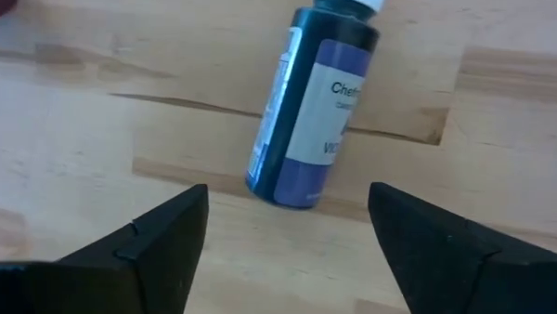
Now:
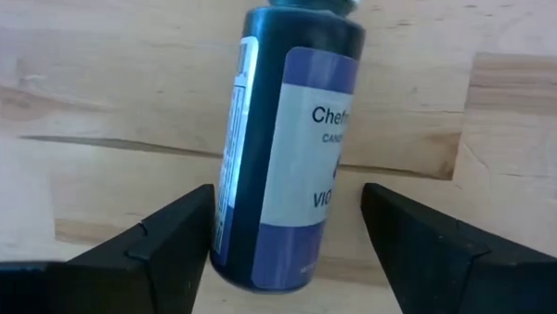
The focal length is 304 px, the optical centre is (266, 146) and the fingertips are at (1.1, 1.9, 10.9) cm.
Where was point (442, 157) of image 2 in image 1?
[432, 126]
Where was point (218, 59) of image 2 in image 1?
[269, 40]
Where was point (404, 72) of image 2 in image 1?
[408, 60]
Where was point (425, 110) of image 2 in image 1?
[421, 89]
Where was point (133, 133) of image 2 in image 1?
[193, 95]
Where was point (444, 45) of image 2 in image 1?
[441, 40]
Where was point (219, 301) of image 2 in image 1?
[252, 228]
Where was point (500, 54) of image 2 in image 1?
[486, 48]
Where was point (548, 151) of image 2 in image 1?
[517, 127]
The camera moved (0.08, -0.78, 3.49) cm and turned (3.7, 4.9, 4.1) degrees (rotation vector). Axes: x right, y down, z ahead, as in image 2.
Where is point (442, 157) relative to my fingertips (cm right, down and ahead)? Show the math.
In image 1: (432, 126)
Lens distortion: small
With the camera's turn undone = (432, 126) rotated by (-3.7, -4.9, -4.1) degrees = (398, 136)
Disparity in x = 398 - 442 = -44 px
Pixels from centre = 398 - 266 = 132 px
Depth = (focal length * move right - pixels from centre * move ahead) / disparity = (304 * 0.08 - 132 * 3.49) / (-44) = (24.32 - 460.68) / (-44) = -436.36 / (-44) = 9.9 cm
Right of the camera = (x - centre x) * depth / focal length = (442 - 266) * 9.9 / 304 = 5.7 cm
Down from the camera = (y - centre y) * depth / focal length = (157 - 146) * 9.9 / 304 = 0.4 cm
Offset = (right, down, depth) - fingertips = (5.7, 0.4, 9.9) - (1.1, 1.9, 10.9) = (4.6, -1.5, -1.0) cm
Would the fingertips close on that exact spot? maybe
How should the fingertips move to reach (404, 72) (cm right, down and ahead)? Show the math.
In image 1: (408, 60)
Lens distortion: small
With the camera's turn undone = (408, 60) rotated by (-3.7, -4.9, -4.1) degrees = (370, 75)
Disparity in x = 370 - 404 = -34 px
Pixels from centre = 370 - 266 = 104 px
Depth = (focal length * move right - pixels from centre * move ahead) / disparity = (304 * 0.08 - 104 * 3.49) / (-34) = (24.32 - 362.96) / (-34) = -338.64 / (-34) = 10.0 cm
Right of the camera = (x - centre x) * depth / focal length = (404 - 266) * 10.0 / 304 = 4.5 cm
Down from the camera = (y - centre y) * depth / focal length = (72 - 146) * 10.0 / 304 = -2.4 cm
Offset = (right, down, depth) - fingertips = (4.5, -2.4, 10.0) - (1.1, 1.9, 10.9) = (3.4, -4.3, -0.9) cm
Would the fingertips close on that exact spot? no
